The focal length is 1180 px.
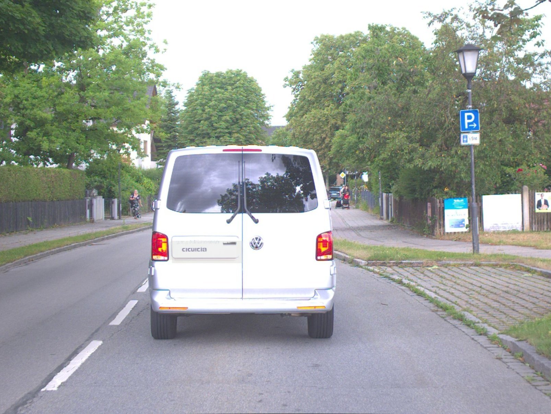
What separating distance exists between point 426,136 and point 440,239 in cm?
305

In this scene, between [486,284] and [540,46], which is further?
[540,46]

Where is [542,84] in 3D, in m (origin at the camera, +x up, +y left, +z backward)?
(3.00, -6.61, -29.18)

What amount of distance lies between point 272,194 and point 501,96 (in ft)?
60.0

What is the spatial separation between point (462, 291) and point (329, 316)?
6.79 meters

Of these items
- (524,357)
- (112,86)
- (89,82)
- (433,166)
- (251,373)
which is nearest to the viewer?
(251,373)

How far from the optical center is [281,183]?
11.0 metres

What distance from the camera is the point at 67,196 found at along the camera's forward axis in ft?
154

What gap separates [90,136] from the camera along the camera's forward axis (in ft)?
166

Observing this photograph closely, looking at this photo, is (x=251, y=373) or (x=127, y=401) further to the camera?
(x=251, y=373)

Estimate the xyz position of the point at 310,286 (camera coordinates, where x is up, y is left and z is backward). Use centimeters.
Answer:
(-74, -32, -1101)

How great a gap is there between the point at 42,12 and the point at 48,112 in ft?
94.4

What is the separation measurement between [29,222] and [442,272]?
23.1 metres

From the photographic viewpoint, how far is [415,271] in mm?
21569

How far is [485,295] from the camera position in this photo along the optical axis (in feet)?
54.5

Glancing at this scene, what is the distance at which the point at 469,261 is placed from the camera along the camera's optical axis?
22133mm

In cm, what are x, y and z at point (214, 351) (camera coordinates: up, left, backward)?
(-137, 59, -1130)

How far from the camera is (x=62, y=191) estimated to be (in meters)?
45.8

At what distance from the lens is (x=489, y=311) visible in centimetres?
1454

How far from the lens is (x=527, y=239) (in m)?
28.1

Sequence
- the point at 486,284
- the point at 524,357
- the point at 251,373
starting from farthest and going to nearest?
the point at 486,284 > the point at 524,357 > the point at 251,373

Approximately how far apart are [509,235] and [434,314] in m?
15.0

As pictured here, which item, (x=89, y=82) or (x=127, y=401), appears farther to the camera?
(x=89, y=82)
